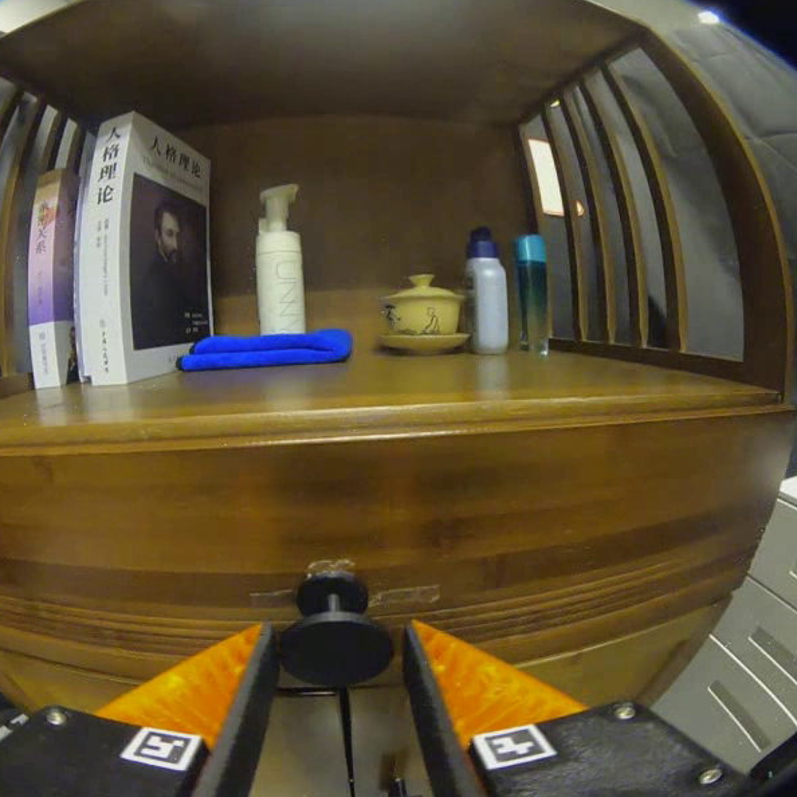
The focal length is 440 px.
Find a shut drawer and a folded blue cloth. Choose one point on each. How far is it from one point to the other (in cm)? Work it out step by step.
Shut drawer: pixel (325, 533), depth: about 16.1 cm
Folded blue cloth: pixel (267, 349), depth: about 34.7 cm
Gap across the image: about 13.6 cm
Depth gap = 34.7 - 16.1 = 18.6 cm
Straight-line distance = sqrt(gap across the image^2 + depth gap^2) = sqrt(13.6^2 + 18.6^2) = 23.0 cm
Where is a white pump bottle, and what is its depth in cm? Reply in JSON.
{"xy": [279, 264], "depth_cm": 36.1}
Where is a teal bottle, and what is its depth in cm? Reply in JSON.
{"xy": [532, 291], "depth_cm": 38.4}
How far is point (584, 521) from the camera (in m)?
0.165
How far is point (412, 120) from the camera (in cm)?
39.8
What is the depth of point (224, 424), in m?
0.156
